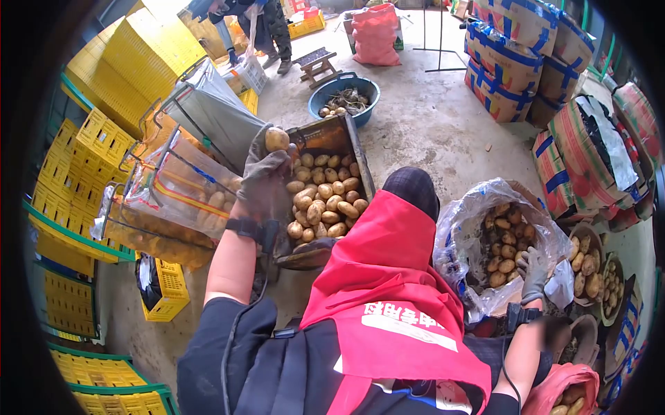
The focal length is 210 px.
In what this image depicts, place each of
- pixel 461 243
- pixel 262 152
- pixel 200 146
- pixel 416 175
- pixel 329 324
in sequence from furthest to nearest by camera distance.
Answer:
pixel 200 146
pixel 461 243
pixel 416 175
pixel 262 152
pixel 329 324

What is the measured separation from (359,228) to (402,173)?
165mm

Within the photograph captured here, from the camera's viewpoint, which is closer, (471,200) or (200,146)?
(471,200)

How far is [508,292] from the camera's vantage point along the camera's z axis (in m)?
0.514

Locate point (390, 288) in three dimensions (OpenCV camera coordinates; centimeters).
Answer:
(9.0, 14.4, 41.6)

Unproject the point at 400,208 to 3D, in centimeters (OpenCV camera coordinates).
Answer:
(11.8, -2.3, 46.1)

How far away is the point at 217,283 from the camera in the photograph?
1.067ft

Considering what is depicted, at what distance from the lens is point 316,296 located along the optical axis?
0.500 m

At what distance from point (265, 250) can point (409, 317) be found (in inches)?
12.53

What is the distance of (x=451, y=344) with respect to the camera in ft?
0.992

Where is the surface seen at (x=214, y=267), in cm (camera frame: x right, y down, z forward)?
(-24.7, 9.1, 33.6)

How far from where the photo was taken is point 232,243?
1.160ft

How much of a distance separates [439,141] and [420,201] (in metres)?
0.719

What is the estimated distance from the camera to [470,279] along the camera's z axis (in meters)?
0.753

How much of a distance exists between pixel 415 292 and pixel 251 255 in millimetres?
347

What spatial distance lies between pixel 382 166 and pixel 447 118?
0.520m

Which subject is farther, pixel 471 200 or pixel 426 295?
pixel 471 200

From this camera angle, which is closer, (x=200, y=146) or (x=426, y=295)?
(x=426, y=295)

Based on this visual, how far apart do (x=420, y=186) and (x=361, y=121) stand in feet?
2.362

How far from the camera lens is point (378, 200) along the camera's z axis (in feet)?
1.639

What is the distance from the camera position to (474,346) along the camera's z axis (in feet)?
1.358

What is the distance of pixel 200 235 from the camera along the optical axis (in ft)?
3.319

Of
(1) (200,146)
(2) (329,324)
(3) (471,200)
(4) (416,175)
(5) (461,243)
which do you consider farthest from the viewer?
(1) (200,146)
